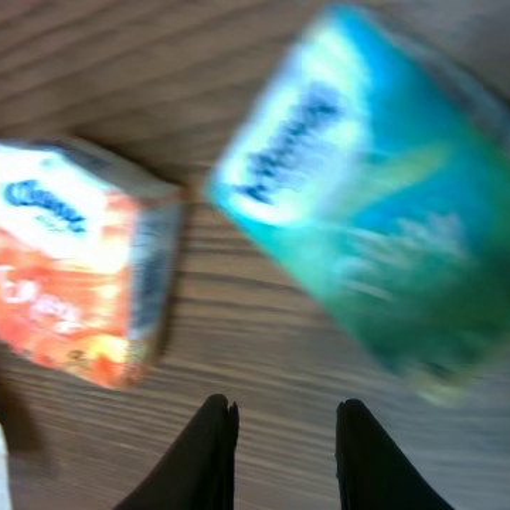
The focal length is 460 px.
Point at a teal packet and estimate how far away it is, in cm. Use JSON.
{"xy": [391, 183], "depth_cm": 8.8}
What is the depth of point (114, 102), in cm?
14.3
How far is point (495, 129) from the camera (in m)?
0.086
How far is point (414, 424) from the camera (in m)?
0.137
